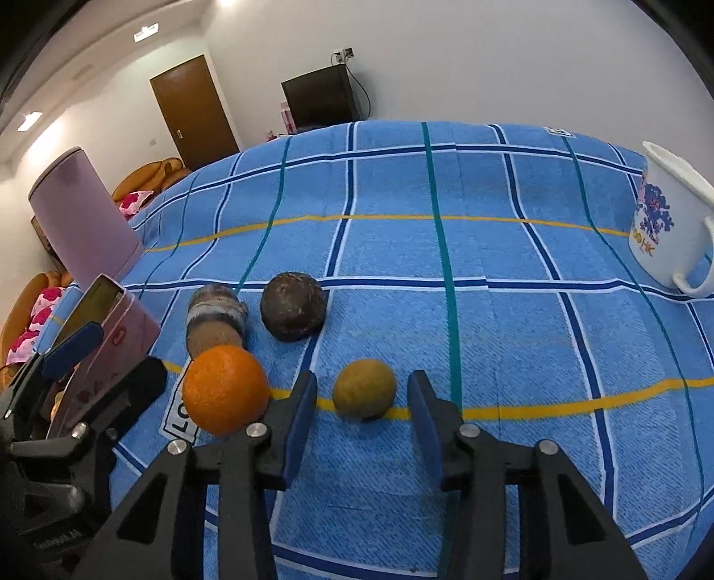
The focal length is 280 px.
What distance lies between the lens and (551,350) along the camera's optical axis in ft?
0.38

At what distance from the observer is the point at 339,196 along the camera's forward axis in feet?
0.81

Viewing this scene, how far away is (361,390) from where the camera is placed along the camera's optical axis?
0.352 ft

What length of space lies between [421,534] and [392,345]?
9.4cm

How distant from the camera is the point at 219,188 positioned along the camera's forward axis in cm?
28.5

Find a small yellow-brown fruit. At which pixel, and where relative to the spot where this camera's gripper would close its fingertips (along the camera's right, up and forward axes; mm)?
(365, 394), offset (1, 1, -22)

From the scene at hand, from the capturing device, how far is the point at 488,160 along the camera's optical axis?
204 millimetres

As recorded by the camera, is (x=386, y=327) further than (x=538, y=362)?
Yes

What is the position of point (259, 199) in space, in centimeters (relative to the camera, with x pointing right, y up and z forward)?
(-10.9, 11.7, 26.7)

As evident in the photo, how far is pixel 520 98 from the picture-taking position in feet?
2.37

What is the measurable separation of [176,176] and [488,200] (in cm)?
368.8

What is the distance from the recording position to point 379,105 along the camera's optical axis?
1288 mm

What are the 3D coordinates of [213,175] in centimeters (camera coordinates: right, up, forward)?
(-19.4, 17.5, 29.5)

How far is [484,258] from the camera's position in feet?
0.55

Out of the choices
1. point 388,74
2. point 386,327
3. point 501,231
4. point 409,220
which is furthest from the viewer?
point 388,74

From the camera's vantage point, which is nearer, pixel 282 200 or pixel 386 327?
pixel 386 327

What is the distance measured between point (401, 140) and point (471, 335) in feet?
0.66

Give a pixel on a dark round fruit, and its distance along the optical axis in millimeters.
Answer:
[292, 312], 146 millimeters

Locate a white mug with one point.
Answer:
(665,223)

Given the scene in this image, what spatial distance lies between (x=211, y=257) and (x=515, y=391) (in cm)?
27.4
